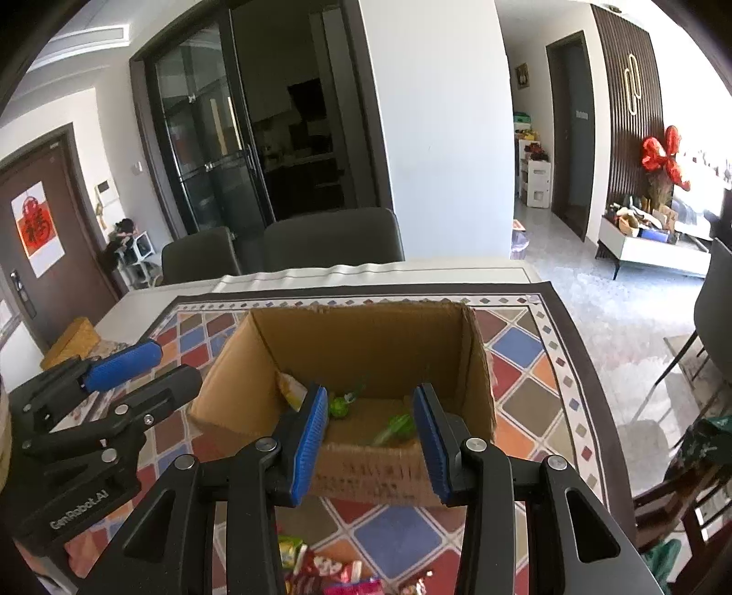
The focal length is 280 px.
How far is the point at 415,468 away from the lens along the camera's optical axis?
15.4cm

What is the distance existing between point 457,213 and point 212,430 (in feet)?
4.403

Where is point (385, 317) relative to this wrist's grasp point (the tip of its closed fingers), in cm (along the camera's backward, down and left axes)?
(-13.9, -3.4, -1.4)

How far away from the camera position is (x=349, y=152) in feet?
4.375

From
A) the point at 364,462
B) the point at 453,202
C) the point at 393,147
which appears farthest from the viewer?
the point at 453,202

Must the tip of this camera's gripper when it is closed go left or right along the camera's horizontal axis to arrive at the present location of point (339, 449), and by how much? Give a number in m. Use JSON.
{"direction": "left", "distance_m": 0.019}

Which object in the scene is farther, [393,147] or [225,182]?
[225,182]

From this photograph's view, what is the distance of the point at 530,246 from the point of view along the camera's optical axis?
6.939ft

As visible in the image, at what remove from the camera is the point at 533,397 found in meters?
0.311

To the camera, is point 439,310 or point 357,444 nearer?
point 439,310

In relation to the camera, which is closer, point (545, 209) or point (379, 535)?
point (379, 535)

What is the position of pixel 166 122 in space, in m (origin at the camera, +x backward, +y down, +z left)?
(-1.148, -1.264, 1.336)

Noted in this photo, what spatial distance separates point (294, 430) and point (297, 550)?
0.229m

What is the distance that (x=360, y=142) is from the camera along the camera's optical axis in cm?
122.8

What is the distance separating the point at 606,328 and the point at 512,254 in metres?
0.797

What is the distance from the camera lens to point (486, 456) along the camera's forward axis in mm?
73

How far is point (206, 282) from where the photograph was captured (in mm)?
740

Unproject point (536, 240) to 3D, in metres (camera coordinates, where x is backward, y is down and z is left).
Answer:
(-2.190, -0.682, -1.524)

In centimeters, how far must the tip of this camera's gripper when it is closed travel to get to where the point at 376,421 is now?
21.4

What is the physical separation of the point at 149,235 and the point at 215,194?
70.5 cm

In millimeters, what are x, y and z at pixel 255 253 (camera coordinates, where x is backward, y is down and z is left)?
(-1771, -419, 772)

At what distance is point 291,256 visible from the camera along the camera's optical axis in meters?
0.708

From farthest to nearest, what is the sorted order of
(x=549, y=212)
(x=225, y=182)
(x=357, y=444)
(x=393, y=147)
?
1. (x=549, y=212)
2. (x=225, y=182)
3. (x=393, y=147)
4. (x=357, y=444)

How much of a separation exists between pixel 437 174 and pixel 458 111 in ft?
1.063

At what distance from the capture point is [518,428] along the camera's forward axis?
11.18 inches

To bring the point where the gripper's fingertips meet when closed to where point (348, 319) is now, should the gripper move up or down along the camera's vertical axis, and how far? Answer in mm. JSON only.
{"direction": "up", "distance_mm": 33}

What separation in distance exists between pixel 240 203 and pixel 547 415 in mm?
1817
